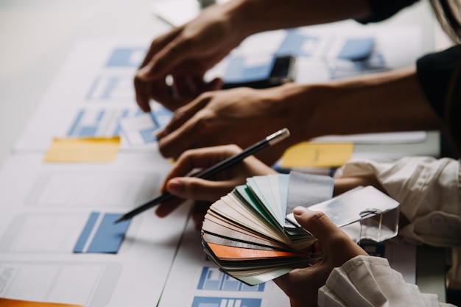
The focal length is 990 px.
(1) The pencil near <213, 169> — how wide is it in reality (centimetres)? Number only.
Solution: 0.8
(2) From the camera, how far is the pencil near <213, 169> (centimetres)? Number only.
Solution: 96.2
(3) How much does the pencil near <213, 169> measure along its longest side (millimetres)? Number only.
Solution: 189
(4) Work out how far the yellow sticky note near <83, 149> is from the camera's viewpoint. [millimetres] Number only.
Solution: 1111
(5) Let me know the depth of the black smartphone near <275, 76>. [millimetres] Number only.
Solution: 1169
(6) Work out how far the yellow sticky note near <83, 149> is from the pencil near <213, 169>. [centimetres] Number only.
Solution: 21.2
